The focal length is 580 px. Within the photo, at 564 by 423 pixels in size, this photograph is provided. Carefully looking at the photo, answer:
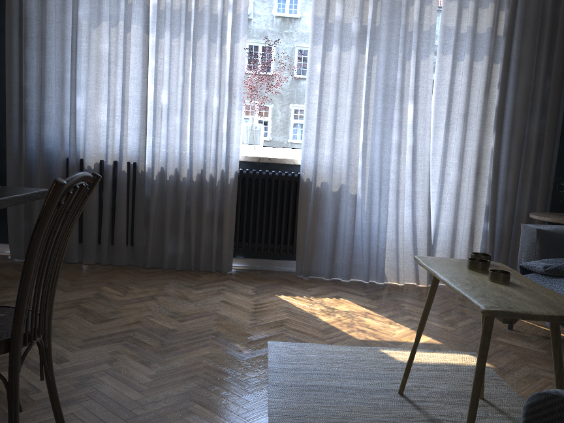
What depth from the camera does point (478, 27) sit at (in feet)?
13.0

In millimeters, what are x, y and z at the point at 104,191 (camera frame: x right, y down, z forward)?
(-1237, -138, 4055)

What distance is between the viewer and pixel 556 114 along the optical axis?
13.3 feet

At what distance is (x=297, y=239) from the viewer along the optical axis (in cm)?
415

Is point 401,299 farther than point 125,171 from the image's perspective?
No

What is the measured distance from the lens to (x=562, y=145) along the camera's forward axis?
4295 millimetres

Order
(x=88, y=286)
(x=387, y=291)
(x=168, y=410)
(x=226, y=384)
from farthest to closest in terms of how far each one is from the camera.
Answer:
(x=387, y=291), (x=88, y=286), (x=226, y=384), (x=168, y=410)

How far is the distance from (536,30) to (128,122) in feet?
9.40

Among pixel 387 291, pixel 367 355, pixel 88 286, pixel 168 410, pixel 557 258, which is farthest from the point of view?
pixel 387 291

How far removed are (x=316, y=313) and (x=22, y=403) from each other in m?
1.70

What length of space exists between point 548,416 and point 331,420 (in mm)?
1179

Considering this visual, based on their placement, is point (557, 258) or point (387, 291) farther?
point (387, 291)

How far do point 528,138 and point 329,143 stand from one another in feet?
4.61

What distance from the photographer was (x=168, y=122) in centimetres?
398

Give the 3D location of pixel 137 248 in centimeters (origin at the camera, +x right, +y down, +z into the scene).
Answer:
(-103, 26, 411)

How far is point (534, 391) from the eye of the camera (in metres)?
2.33

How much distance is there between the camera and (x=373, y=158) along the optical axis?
407 centimetres

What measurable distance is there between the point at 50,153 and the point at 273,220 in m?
1.63

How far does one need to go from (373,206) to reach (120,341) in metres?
2.14

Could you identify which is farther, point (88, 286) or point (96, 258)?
point (96, 258)

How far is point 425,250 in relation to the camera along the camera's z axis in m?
4.10

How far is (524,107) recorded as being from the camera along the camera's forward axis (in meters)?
4.03

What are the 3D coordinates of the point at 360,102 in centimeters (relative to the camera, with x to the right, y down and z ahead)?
(54, -75, 400)
